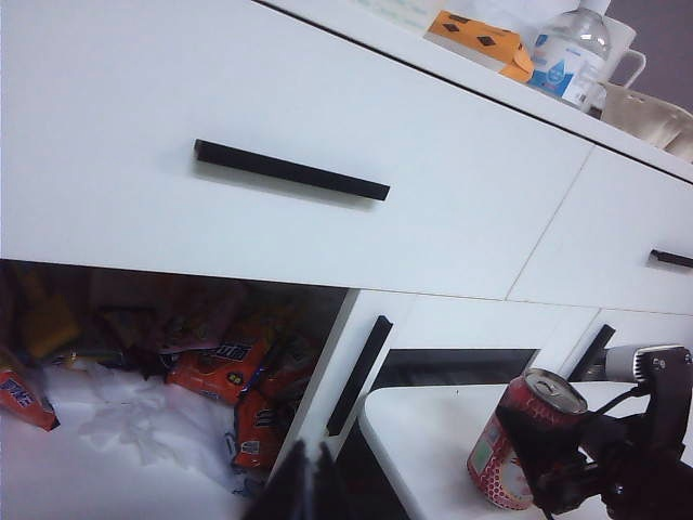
Q: Guess how far the spot at x=221, y=465 is from the lens. [cm] Round it.
A: around 76 cm
Q: Depth reading at the spot at x=370, y=443? [cm] Round it.
A: around 47 cm
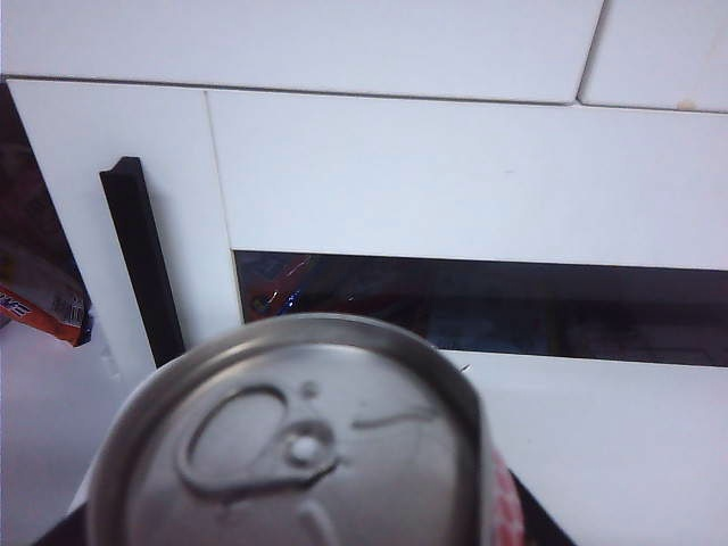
Q: Guess how far the spot at x=361, y=247 is from the lens. [cm] Round it.
A: around 23 cm
Q: Depth reading at the spot at x=521, y=275? [cm] Round it.
A: around 25 cm
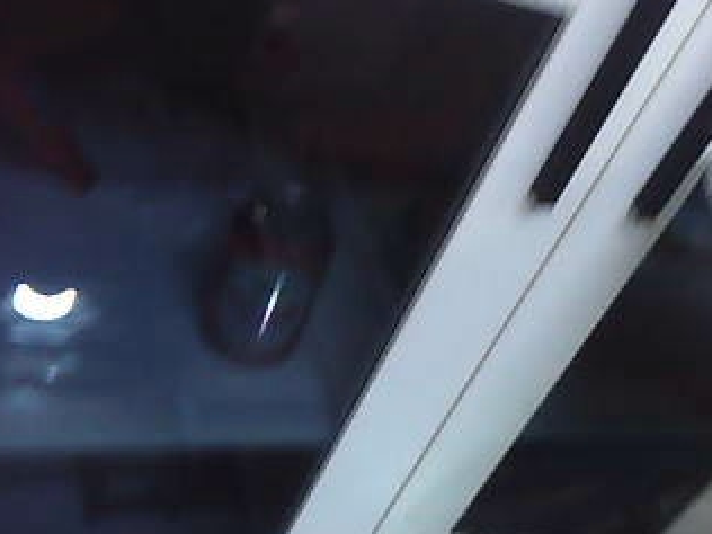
Q: Guess how far the spot at x=571, y=408 is from the lens. [cm] Round it.
A: around 72 cm
Q: Depth reading at the spot at x=431, y=143? [cm] Round it.
A: around 55 cm
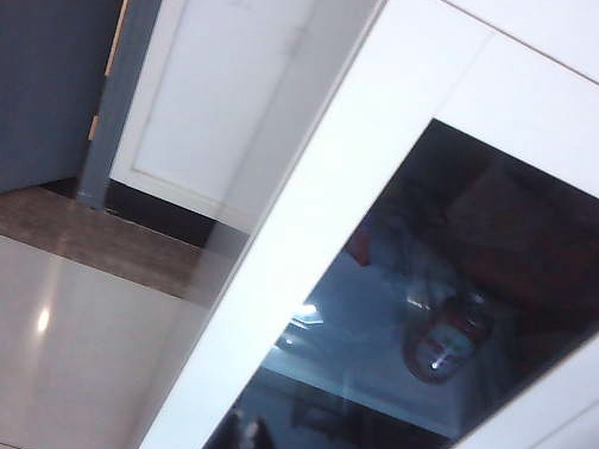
Q: Guess how far the spot at x=580, y=18 is from the lens. [cm] Round it.
A: around 36 cm
Q: Depth reading at the spot at x=268, y=260? [cm] Round it.
A: around 49 cm
